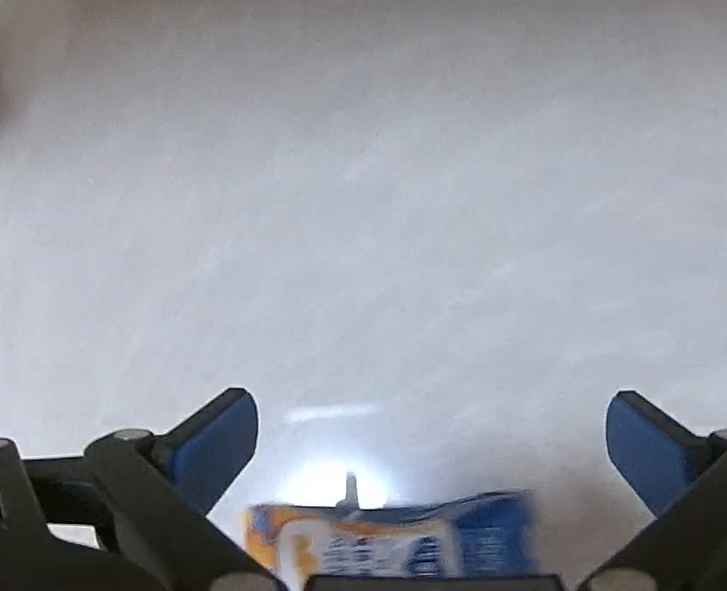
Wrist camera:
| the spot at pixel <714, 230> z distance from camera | 0.29 m |
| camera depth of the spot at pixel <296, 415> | 0.28 m |
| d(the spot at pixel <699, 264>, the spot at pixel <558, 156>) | 0.09 m |
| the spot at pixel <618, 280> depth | 0.28 m |
